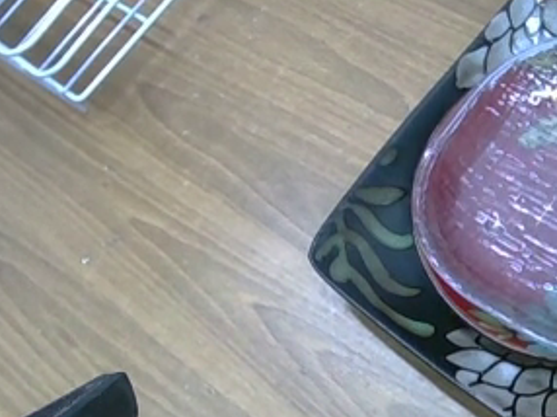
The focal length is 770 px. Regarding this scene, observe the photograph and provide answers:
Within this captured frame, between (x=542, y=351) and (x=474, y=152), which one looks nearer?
(x=542, y=351)

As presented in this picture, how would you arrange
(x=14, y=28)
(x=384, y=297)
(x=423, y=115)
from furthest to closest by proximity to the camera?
1. (x=14, y=28)
2. (x=423, y=115)
3. (x=384, y=297)

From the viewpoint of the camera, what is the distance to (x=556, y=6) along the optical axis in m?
0.37

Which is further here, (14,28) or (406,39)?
(14,28)

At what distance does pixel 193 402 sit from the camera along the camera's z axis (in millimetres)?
379

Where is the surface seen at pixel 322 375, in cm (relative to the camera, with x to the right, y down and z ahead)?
(2.1, 7.9, 35.9)

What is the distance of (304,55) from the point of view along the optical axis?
0.45 m

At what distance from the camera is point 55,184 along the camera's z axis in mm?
482

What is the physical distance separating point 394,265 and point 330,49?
6.04 inches

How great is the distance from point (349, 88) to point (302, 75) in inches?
1.26

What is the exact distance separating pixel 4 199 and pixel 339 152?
0.703 feet

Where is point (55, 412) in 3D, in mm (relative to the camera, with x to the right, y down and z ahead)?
(-35, 33, 125)

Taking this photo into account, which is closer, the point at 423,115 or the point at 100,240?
the point at 423,115

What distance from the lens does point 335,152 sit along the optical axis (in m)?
0.41

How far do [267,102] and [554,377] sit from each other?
0.23 meters

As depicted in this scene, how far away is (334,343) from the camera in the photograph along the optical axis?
1.194 feet

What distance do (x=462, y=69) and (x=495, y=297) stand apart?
12.5 centimetres

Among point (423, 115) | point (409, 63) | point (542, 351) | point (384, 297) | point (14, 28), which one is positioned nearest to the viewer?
point (542, 351)

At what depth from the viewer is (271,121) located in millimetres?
441

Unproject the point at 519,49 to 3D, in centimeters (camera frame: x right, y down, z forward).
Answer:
(11.9, -7.9, 37.7)

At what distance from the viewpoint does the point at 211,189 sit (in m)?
0.43

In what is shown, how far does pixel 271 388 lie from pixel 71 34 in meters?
0.29

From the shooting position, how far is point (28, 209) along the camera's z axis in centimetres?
48.0
